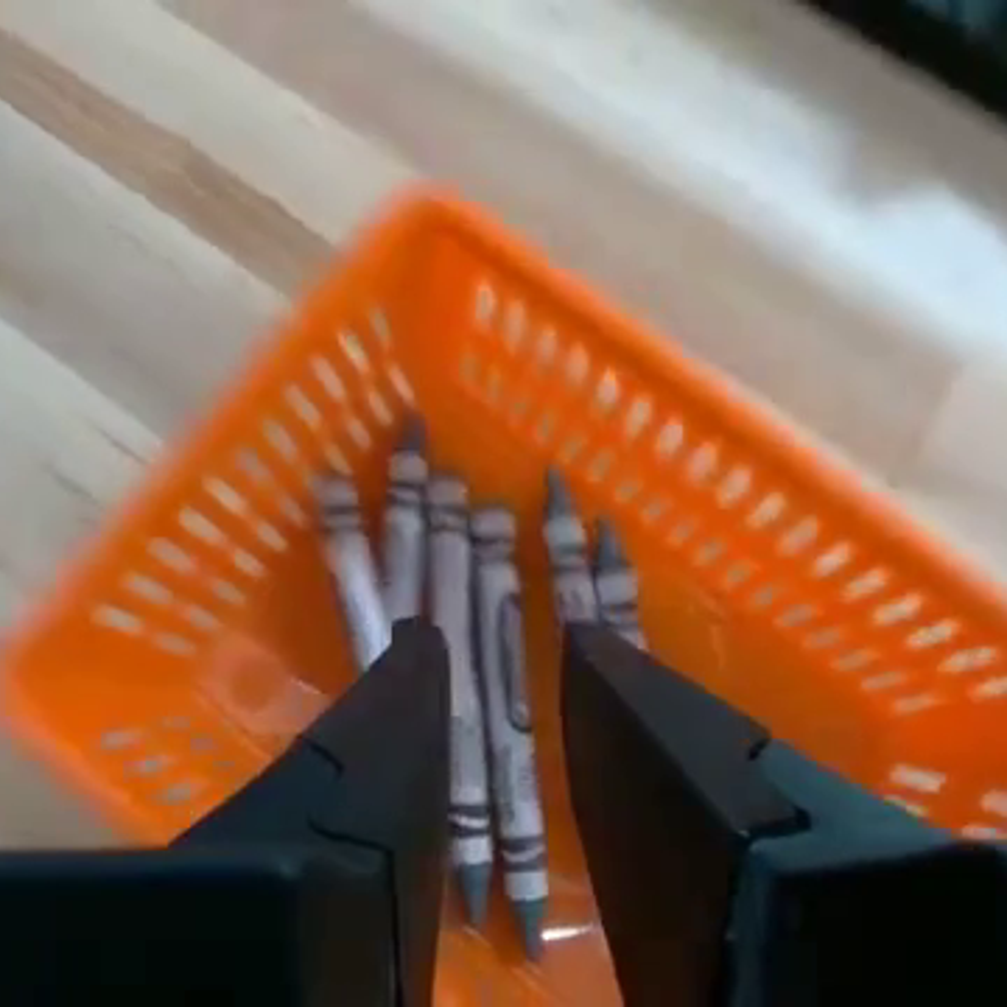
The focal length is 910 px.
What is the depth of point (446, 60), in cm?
22.6
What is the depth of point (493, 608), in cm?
18.8
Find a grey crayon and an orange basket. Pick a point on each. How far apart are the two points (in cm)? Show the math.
Grey crayon: pixel (448, 499), depth ≈ 19.4 cm
Orange basket: pixel (815, 611), depth ≈ 17.5 cm
Gap across the image ≈ 7.4 cm
Depth gap = 19.4 − 17.5 = 1.9 cm
Straight-line distance = √(gap across the image² + depth gap²) = √(7.4² + 1.9²) = 7.6 cm
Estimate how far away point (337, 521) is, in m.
0.19
